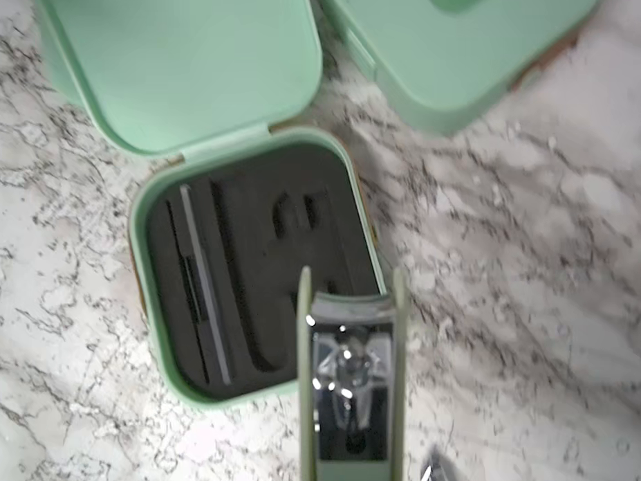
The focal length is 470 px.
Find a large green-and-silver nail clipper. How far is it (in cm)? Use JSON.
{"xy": [350, 330], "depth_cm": 7.9}
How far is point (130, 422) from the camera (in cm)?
22.6
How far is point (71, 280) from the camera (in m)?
0.234
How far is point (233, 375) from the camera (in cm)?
21.1
